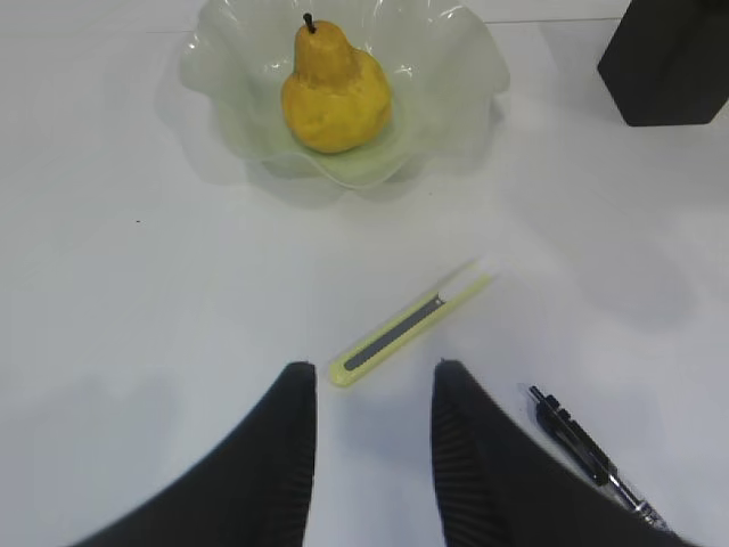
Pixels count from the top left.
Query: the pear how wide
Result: 6.9cm
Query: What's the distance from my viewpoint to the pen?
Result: 29.3cm
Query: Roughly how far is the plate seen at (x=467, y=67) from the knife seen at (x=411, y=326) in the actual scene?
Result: 19.8cm
